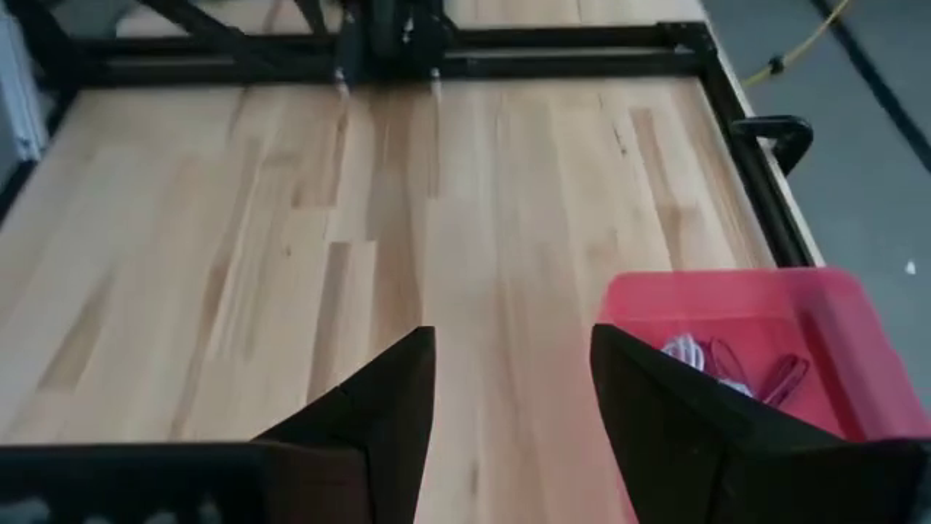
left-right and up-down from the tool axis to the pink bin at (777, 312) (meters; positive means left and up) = (-0.25, -0.12)
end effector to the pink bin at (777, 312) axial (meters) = 0.26
